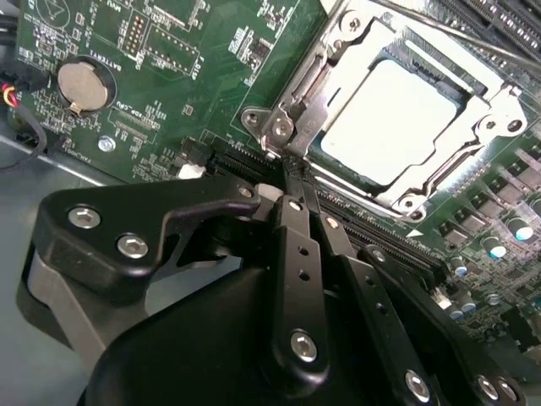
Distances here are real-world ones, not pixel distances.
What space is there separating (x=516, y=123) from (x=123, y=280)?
15.9 cm

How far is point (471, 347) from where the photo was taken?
0.288 ft

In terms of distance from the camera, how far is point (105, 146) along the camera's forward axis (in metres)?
0.155

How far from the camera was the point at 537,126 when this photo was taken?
0.137 meters

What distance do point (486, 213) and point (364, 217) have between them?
0.181ft

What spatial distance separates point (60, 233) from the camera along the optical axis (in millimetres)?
64

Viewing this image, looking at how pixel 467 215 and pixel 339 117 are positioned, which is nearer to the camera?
pixel 339 117

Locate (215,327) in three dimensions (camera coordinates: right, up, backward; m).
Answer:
(-0.010, -0.025, -0.066)

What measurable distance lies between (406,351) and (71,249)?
0.238 feet

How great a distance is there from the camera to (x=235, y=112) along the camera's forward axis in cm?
14.3

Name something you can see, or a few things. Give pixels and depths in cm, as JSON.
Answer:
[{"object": "coin battery", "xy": [84, 85], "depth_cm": 13.4}, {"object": "cpu cover", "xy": [337, 64], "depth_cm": 12.3}]

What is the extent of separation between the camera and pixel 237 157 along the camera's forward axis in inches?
5.92

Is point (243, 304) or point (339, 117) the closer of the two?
point (243, 304)

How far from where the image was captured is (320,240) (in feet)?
0.375

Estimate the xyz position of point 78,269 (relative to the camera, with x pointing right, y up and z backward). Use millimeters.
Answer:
(-38, -13, -66)

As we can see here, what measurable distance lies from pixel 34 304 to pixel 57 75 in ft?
0.327

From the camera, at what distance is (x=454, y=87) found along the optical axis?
0.127m

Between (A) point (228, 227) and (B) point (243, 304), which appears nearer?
(B) point (243, 304)
